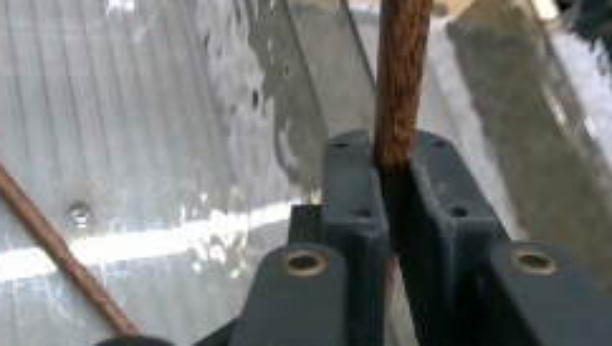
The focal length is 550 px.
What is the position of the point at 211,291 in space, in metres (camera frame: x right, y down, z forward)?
(-0.040, 0.051, 0.243)

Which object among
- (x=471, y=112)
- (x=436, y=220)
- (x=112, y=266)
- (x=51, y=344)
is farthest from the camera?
(x=471, y=112)

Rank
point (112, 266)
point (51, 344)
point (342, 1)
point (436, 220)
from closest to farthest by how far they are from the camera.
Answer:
point (436, 220)
point (51, 344)
point (112, 266)
point (342, 1)

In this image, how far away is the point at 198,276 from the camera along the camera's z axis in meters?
0.243

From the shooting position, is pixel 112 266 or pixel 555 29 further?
pixel 555 29

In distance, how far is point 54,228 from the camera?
0.214m

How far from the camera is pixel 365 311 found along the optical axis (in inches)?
3.15

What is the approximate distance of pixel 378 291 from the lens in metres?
0.080

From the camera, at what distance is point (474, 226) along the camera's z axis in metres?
0.076

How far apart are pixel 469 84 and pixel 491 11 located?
2.13 inches

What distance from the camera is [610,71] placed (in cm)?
46.3

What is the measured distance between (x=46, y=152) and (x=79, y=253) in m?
0.044

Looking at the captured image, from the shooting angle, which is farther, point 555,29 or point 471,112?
point 555,29

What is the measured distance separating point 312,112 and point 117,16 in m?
0.120

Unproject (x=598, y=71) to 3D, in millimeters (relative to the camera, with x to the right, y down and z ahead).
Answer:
(263, -91, 473)

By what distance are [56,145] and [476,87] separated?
0.278 metres

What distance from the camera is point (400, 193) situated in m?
0.098

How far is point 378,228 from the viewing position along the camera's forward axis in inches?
3.09

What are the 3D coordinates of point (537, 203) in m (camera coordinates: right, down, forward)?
(0.149, 0.020, 0.347)

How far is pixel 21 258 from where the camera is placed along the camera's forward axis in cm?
20.9

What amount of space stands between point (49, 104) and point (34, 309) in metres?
0.084

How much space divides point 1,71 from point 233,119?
99mm

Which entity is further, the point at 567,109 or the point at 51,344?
the point at 567,109
